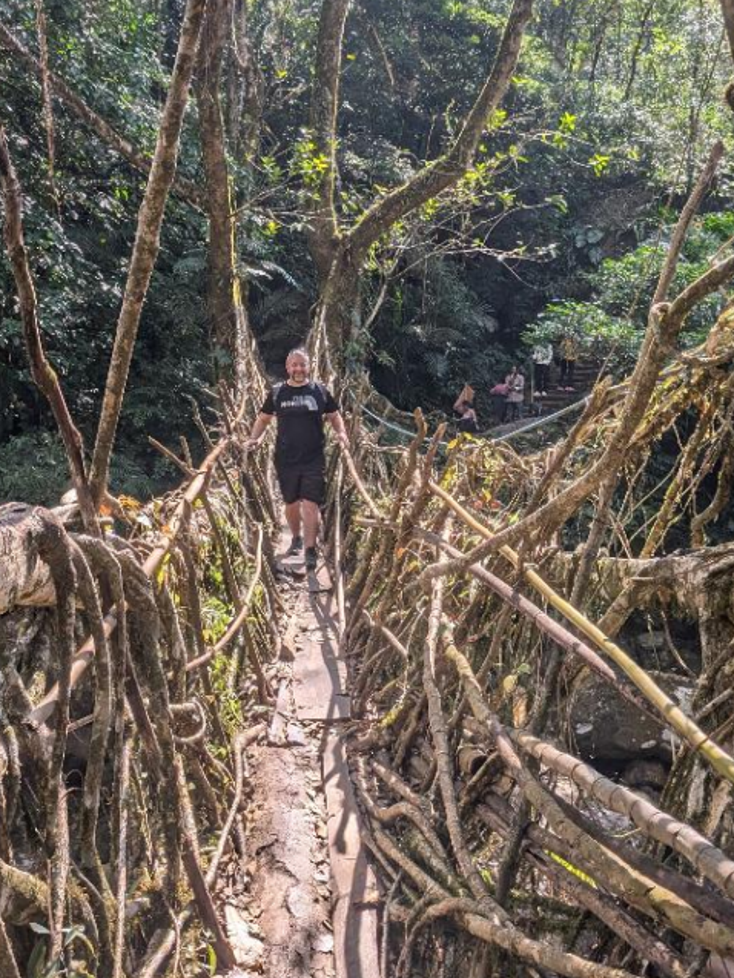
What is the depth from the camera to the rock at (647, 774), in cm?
563.3
